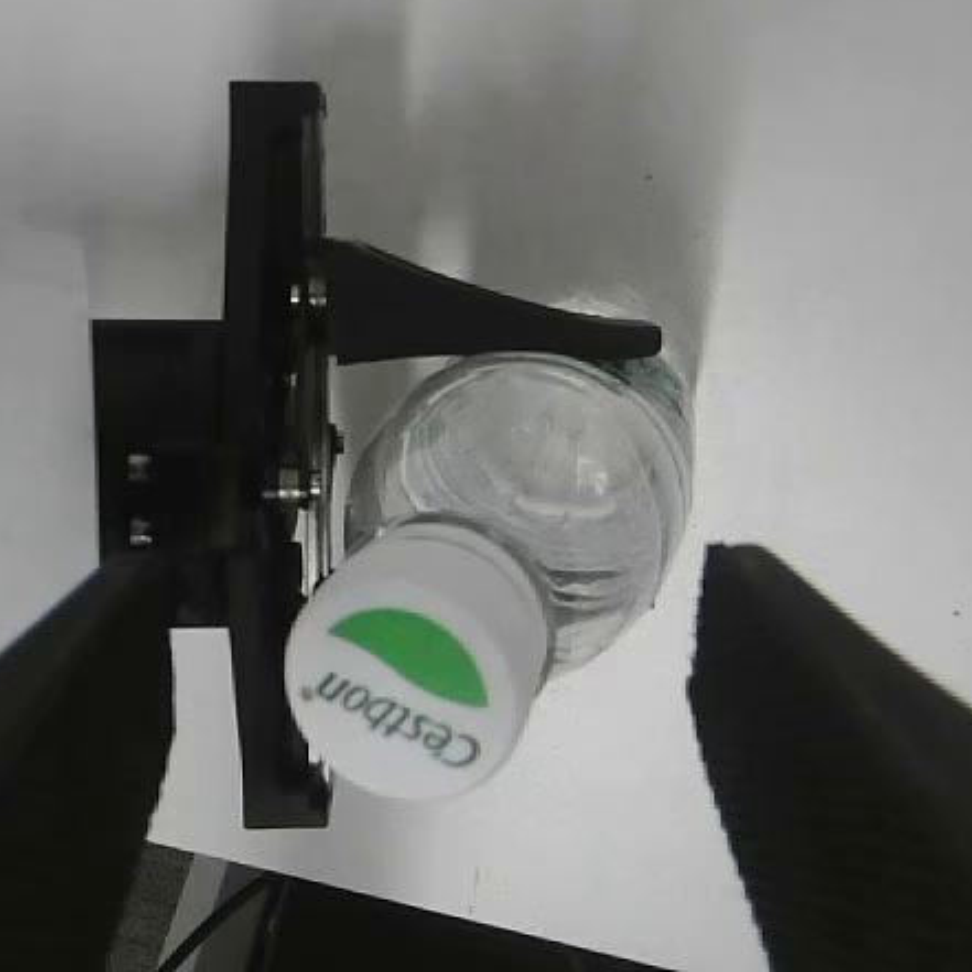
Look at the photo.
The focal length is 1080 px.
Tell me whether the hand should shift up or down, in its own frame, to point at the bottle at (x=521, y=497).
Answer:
down
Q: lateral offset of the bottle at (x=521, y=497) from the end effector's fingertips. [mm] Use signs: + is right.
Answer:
17
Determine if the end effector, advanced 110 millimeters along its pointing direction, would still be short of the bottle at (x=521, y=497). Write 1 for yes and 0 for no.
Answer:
0
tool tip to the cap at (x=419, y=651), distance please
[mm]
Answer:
16
